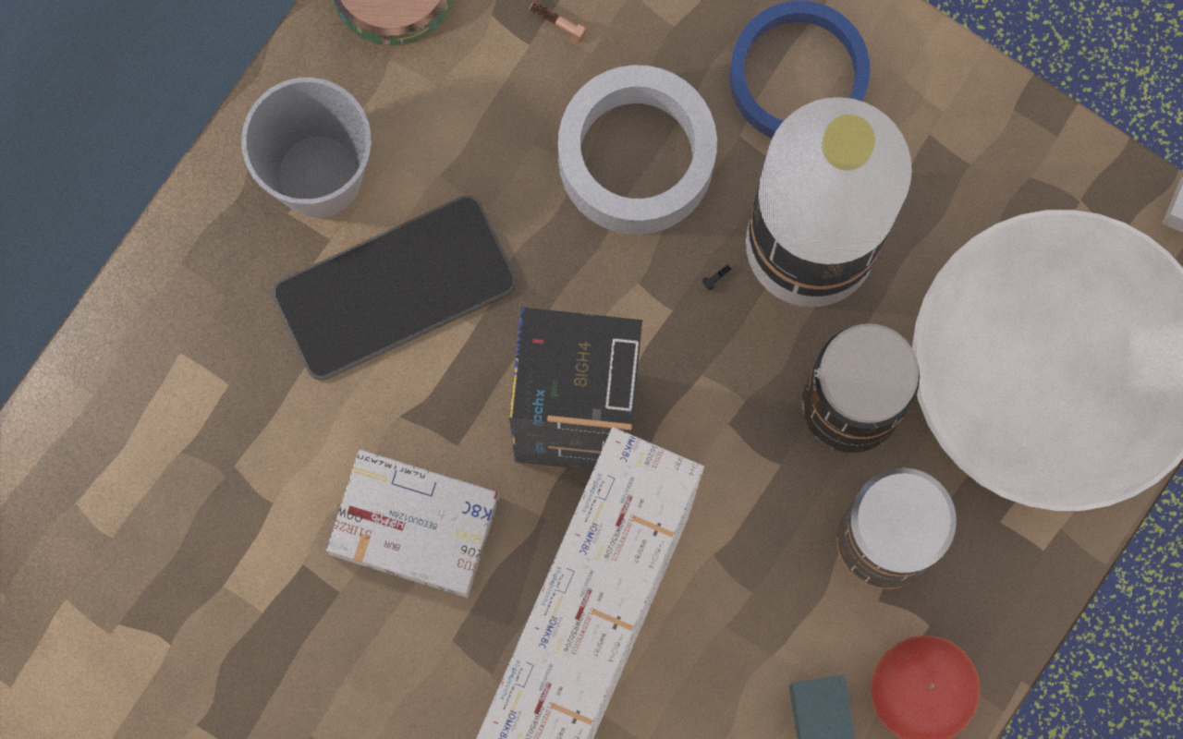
Q1. Let me know the depth of the spot at [328, 270]. (in m)
A1. 2.24 meters.

Q2. Determine the distance from the cup located at [308, 145] to the spot at [893, 517]. (in m)
A2. 0.48 meters.

Q3. Using depth, how far is the spot at [854, 437] from the bottle located at [826, 200], in m?
A3. 0.22 meters.

Q4. Along the viewing direction, how far away is the cup located at [308, 145], in m?
A4. 2.26 meters.

